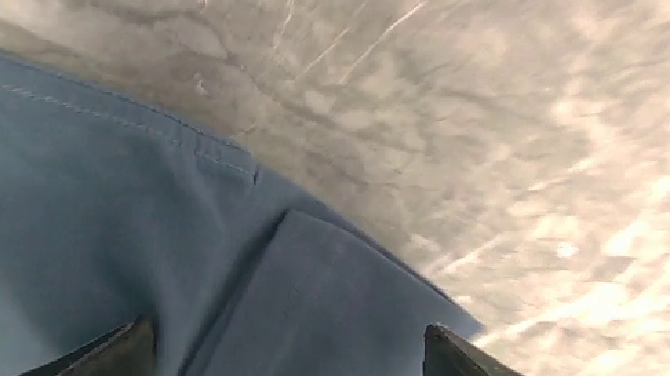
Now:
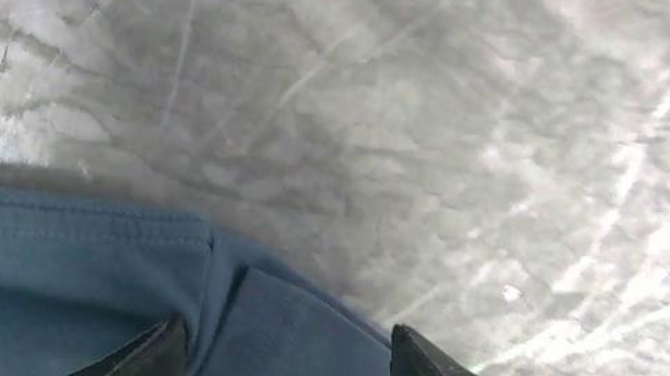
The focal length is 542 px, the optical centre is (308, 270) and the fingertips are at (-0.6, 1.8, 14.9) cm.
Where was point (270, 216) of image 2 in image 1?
[359, 148]
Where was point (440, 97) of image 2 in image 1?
[523, 46]
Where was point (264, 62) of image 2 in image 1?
out of view
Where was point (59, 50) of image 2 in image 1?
out of view
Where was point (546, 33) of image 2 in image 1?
out of view
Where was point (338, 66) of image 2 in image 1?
[437, 7]
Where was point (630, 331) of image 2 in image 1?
out of view
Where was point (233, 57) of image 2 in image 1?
out of view
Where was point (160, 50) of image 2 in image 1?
out of view
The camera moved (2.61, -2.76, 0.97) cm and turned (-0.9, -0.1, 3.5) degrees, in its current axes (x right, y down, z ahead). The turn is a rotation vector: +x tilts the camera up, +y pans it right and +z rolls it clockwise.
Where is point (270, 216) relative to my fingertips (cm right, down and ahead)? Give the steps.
Match in image 1: (359, 148)
Lens distortion: small
Without the rotation = (359, 148) rotated by (0.9, 0.1, -3.5) degrees = (352, 136)
Shift in x = 352 − 270 = 82 px
Pixels from centre = 352 − 308 = 44 px
Depth = (focal length × move right − pixels from centre × move ahead) / shift = (542 × 2.61 − 44 × 0.97) / 82 = (1414.62 − 42.68) / 82 = 1371.94 / 82 = 16.7 cm
Right of the camera = (x − centre x) × depth / focal length = (270 − 308) × 16.7 / 542 = -1.2 cm
Down from the camera = (y − centre y) × depth / focal length = (216 − 270) × 16.7 / 542 = -1.7 cm
Offset = (right, down, depth) − fingertips = (-1.2, -1.7, 16.7) − (-0.6, 1.8, 14.9) = (-0.6, -3.5, 1.8) cm
Between the fingers? no
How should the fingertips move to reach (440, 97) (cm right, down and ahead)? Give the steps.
Match in image 1: (523, 46)
Lens distortion: small
Without the rotation = (523, 46) rotated by (0.9, 0.1, -3.5) degrees = (511, 23)
Shift in y = 23 − 97 = -74 px
Pixels from centre = 23 − 270 = -247 px
Depth = (focal length × move down − pixels from centre × move ahead) / shift = (542 × (-2.76) − (-247) × 0.97) / (-74) = (-1495.92 − (-239.59)) / (-74) = -1256.33 / (-74) = 17.0 cm
Right of the camera = (x − centre x) × depth / focal length = (440 − 308) × 17.0 / 542 = 4.1 cm
Down from the camera = (y − centre y) × depth / focal length = (97 − 270) × 17.0 / 542 = -5.4 cm
Offset = (right, down, depth) − fingertips = (4.1, -5.4, 17.0) − (-0.6, 1.8, 14.9) = (4.7, -7.2, 2.1) cm
Between the fingers? no
